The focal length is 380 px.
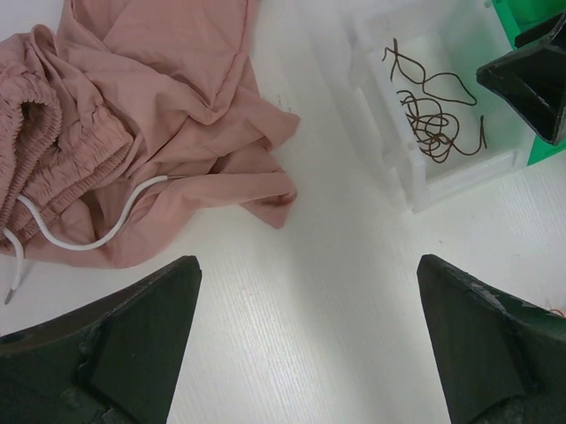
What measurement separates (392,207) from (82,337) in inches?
13.44

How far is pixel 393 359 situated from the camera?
1.220 feet

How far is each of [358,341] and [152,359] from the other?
11.89 inches

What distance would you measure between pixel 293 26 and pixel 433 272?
348 mm

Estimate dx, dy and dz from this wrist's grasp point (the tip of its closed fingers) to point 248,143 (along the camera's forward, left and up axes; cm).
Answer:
(20.8, 4.1, 8.2)

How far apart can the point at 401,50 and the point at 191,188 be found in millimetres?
256

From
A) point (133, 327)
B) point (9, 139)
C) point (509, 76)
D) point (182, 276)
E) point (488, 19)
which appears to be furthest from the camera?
point (488, 19)

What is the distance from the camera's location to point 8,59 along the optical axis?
299 millimetres

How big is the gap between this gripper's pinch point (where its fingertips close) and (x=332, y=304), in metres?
0.243

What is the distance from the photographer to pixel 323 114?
0.390 metres

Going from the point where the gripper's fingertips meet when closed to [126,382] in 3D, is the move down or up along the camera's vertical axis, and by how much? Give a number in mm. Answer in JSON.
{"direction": "down", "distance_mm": 22}

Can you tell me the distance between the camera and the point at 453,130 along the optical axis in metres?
0.381

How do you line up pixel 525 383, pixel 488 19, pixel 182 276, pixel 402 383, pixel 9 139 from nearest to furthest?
pixel 525 383
pixel 182 276
pixel 9 139
pixel 488 19
pixel 402 383

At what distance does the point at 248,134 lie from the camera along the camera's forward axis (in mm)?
348

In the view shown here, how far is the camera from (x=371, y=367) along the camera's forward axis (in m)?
0.372

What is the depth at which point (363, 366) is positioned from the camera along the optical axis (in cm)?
37.2

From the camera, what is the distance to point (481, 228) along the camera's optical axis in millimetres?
378

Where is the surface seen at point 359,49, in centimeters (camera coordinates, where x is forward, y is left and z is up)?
(32.4, -6.6, 14.0)

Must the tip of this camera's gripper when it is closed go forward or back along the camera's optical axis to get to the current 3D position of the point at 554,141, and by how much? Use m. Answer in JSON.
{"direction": "forward", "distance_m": 0.069}

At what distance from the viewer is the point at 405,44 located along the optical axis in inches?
15.33

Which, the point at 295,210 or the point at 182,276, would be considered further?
the point at 295,210

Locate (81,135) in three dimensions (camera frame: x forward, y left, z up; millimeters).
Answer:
(333, 168, 64)

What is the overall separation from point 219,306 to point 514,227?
0.311 meters

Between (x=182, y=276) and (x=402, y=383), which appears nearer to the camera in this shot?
(x=182, y=276)

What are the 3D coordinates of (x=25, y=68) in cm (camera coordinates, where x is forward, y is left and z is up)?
(29.4, 18.9, 10.6)

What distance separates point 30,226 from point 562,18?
414 mm
